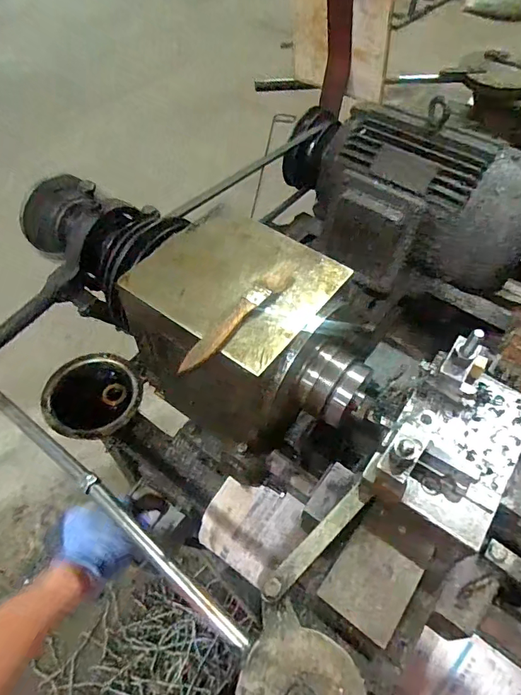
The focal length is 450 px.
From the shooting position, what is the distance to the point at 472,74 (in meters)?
1.088

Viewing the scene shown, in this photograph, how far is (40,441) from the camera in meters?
0.499

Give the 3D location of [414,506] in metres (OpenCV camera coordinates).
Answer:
(0.137, 0.142, 0.399)

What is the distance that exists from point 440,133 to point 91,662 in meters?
1.318

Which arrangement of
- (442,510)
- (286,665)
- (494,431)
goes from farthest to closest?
1. (494,431)
2. (442,510)
3. (286,665)

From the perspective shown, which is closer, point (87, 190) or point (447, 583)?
point (447, 583)

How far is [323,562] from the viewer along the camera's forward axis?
42.0 cm

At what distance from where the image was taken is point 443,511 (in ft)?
1.316

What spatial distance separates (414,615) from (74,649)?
1037mm

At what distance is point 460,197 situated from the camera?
57.1 cm

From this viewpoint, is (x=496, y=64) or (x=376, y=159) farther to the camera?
(x=496, y=64)

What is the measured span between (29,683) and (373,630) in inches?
42.13

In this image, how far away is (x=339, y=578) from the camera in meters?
0.403

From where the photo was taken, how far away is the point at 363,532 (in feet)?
1.398

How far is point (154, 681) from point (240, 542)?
2.422 feet

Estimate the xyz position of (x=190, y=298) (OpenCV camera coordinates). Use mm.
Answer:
(-65, -46, 419)

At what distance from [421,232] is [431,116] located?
150 mm

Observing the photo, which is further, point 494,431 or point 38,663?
point 38,663

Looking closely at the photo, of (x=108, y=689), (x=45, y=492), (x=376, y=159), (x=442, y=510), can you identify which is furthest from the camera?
(x=45, y=492)

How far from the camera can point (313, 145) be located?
2.312ft

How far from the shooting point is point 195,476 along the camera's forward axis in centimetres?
62.6

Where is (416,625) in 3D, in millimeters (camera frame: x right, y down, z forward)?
(138, 245, 396)
